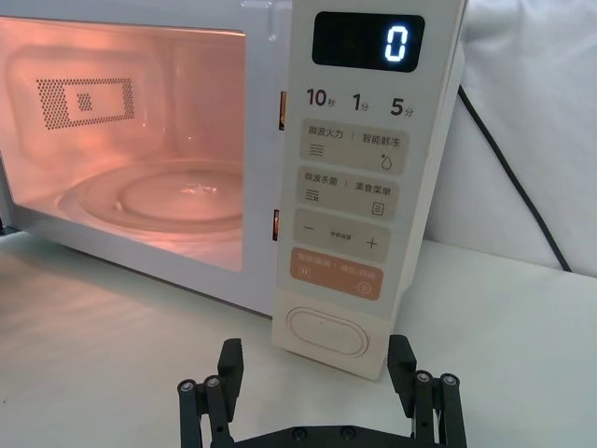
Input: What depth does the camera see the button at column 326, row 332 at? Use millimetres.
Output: Approx. 252 millimetres
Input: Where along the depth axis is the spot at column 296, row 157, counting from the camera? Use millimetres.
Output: Approx. 214 millimetres
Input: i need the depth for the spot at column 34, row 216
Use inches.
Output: Approx. 15.4 inches
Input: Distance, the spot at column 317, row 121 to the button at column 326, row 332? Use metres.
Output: Approx. 0.140 metres
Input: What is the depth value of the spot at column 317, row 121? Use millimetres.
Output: Approx. 201 millimetres
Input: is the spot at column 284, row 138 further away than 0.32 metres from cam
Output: No
